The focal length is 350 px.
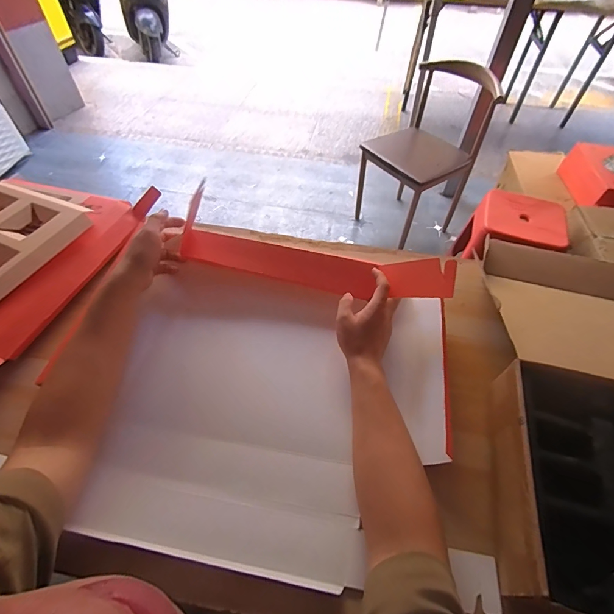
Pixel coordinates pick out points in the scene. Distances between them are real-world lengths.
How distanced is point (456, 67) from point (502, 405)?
1813 mm

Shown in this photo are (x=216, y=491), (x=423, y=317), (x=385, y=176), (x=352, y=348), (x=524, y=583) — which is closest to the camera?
(x=524, y=583)

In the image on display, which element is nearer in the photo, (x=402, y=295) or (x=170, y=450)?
(x=170, y=450)

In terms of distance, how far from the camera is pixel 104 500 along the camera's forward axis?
1.342 feet

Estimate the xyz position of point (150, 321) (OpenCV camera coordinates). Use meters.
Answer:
(-0.264, 0.024, 0.589)

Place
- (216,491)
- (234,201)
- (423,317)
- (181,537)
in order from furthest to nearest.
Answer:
1. (234,201)
2. (423,317)
3. (216,491)
4. (181,537)

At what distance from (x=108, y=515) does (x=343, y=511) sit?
0.277 meters

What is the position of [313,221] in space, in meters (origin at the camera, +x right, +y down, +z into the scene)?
(0.040, -0.542, 2.203)

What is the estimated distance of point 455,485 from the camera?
1.455 feet

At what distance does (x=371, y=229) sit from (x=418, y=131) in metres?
0.602

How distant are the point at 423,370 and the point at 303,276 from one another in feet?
0.844

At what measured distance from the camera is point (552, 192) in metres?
1.840

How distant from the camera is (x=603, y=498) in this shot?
38.8 cm

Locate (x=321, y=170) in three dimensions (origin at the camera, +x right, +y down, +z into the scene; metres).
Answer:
(0.111, -1.008, 2.578)

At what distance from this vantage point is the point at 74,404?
438mm

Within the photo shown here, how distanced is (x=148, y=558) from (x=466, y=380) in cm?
49.7

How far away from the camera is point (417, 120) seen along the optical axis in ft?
6.462

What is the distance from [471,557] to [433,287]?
1.074 ft

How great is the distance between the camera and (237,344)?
1.956 feet

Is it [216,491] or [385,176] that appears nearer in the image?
[216,491]

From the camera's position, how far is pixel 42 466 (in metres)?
0.394

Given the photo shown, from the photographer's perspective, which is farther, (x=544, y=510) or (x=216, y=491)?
(x=216, y=491)

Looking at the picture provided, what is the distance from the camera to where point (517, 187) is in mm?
1956
